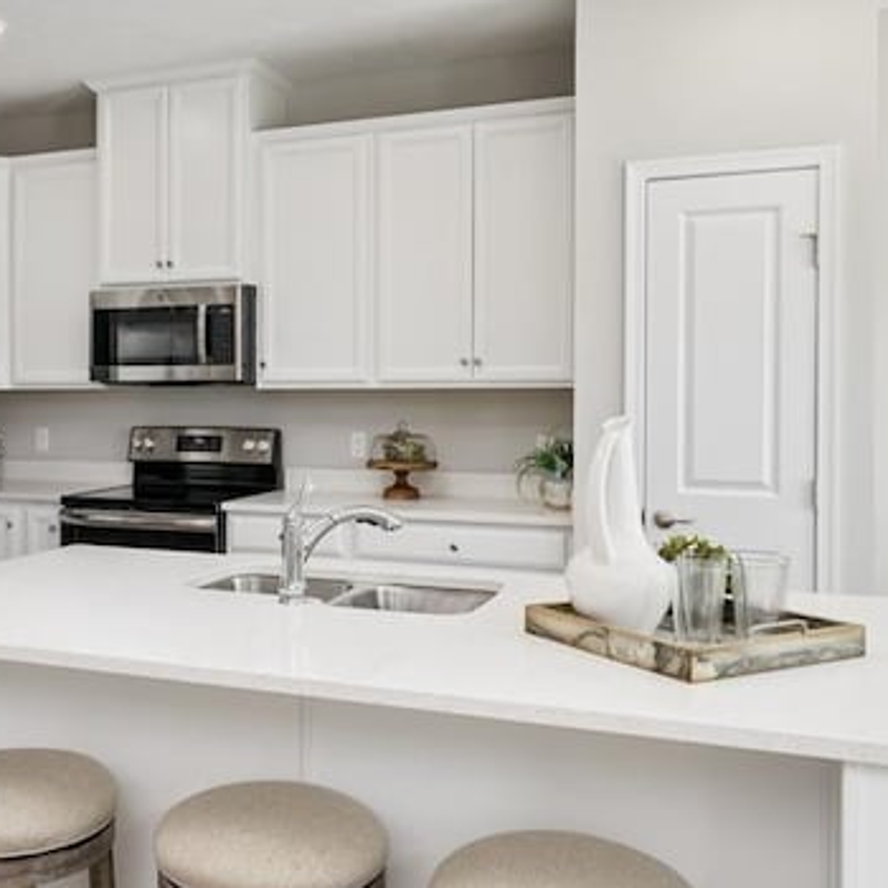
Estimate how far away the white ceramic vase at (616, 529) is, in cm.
177.2
